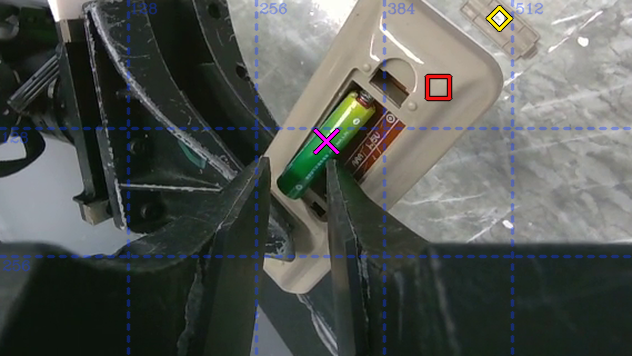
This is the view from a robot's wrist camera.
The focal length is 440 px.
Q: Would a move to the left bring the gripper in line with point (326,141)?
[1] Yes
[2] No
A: [2]
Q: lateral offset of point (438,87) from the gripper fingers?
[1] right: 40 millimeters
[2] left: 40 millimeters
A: [1]
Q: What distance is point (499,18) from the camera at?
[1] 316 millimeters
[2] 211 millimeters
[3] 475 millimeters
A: [1]
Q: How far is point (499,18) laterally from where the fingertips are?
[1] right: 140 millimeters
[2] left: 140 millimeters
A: [1]
